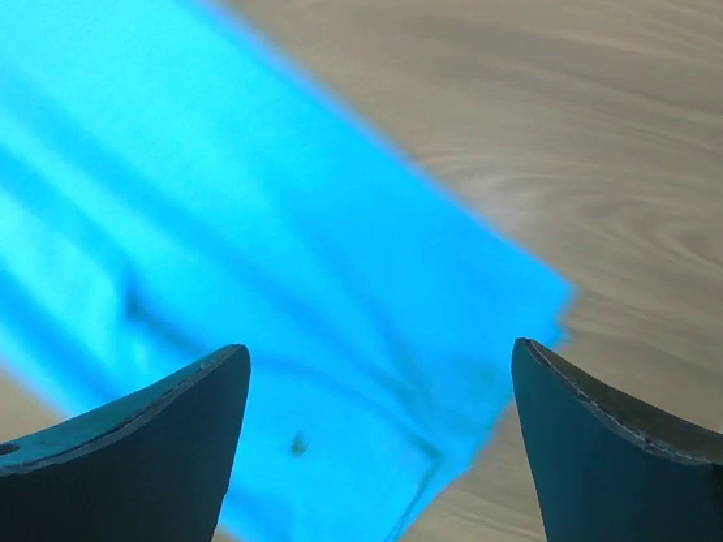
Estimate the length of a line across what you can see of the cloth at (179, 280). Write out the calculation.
Real size ≈ 21.4 cm
Opposite edges: (83, 410), (321, 90)
Apparent size = √((321 − 83)² + (410 − 90)²) = 399 px
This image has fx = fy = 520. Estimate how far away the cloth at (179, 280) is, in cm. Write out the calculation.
Distance from the camera = focal length × real size / apparent size = 520 × 21.4 / 399 = 27.9 cm
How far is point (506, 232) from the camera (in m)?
0.258
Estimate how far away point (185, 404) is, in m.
0.104
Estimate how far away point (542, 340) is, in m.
0.262
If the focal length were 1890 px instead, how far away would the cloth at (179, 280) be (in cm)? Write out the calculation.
Distance from the camera = focal length × real size / apparent size = 1890 × 21.4 / 399 = 101.4 cm
